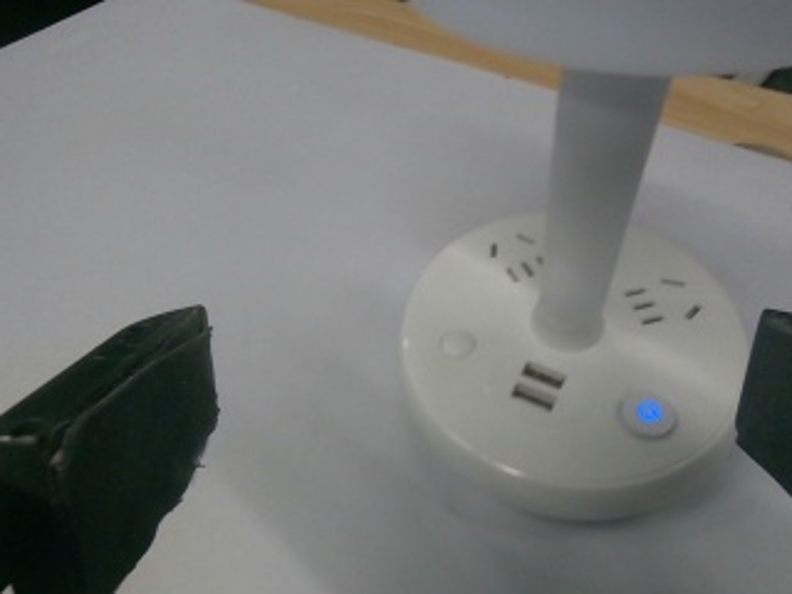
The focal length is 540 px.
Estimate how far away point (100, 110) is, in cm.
36.5
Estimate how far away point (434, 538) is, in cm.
17.3
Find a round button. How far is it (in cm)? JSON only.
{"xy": [649, 412], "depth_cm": 16.0}
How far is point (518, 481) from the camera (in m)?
0.15
